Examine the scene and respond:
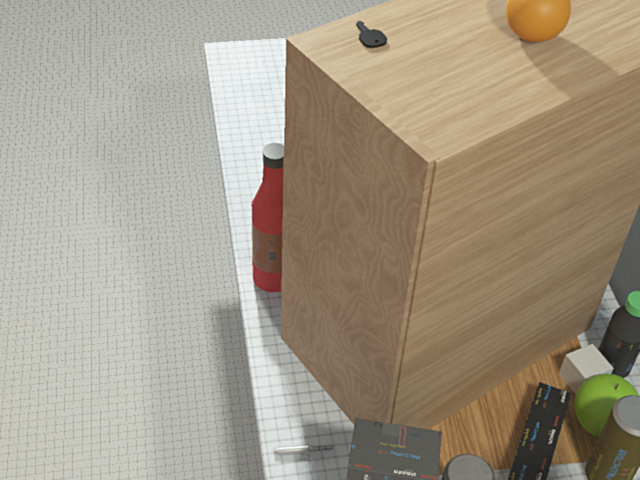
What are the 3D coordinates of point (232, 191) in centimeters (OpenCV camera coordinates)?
(-13.3, -7.4, 143.9)

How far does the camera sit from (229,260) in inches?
91.86

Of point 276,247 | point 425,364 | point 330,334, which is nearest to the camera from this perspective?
point 425,364

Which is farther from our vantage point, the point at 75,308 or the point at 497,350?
the point at 75,308

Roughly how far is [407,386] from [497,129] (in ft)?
1.117

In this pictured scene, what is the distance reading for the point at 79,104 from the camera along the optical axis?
2.730 meters

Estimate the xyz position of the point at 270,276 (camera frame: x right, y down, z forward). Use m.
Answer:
(-0.067, 0.049, 1.279)

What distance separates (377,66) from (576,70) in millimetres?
189

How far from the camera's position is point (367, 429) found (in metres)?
0.967

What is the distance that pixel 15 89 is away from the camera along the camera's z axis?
2.766 metres

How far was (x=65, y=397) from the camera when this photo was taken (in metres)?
2.039

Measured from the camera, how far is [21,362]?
2098 millimetres

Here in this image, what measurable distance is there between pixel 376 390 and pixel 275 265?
269 millimetres

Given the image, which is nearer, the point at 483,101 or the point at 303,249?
the point at 483,101

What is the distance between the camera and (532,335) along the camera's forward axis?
46.12 inches

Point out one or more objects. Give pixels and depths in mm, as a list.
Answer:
- cube (583,366): 1184 mm
- key (371,36): 913 mm

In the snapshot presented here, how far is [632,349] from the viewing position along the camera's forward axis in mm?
1178

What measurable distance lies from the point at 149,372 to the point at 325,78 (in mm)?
1346
